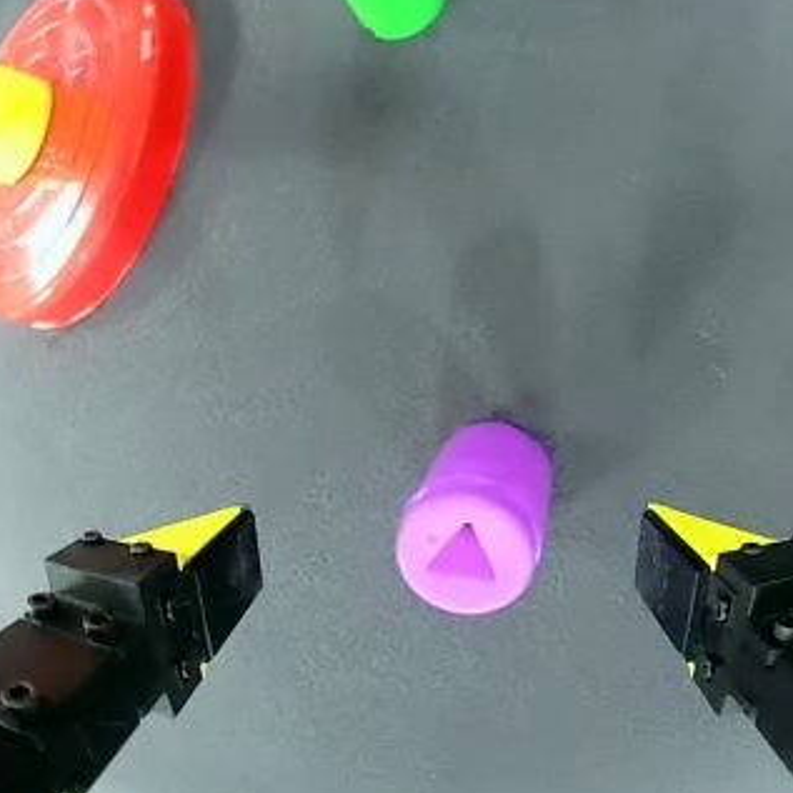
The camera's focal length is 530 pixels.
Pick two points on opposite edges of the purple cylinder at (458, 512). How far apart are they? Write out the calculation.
Actual size ≈ 3.0 cm
Edges: (408, 500), (546, 535)
Size in the image = √((546 - 408)² + (535 - 500)²) = 142 px
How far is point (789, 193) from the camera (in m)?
0.134
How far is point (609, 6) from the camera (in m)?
0.141
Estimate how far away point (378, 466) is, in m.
0.164
